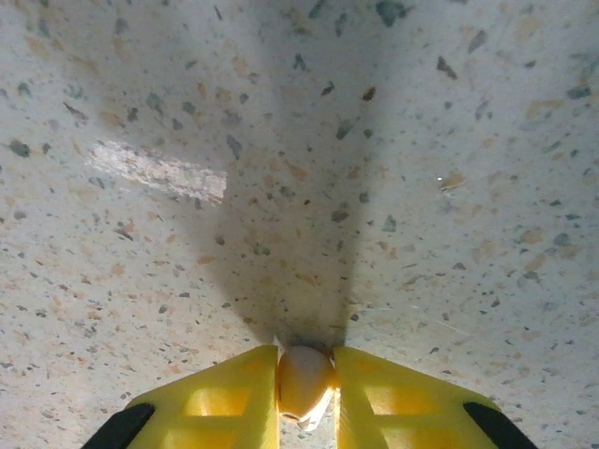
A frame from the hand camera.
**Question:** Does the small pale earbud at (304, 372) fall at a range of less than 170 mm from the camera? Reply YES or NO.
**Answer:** YES

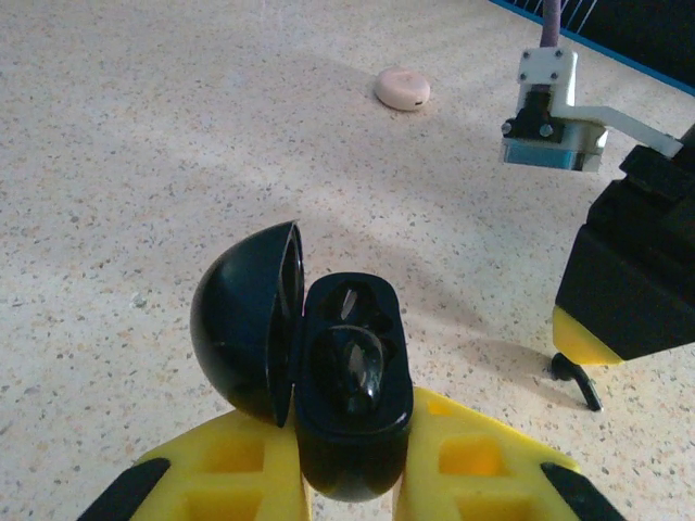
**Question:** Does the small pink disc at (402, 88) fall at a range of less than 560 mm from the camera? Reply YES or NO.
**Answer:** YES

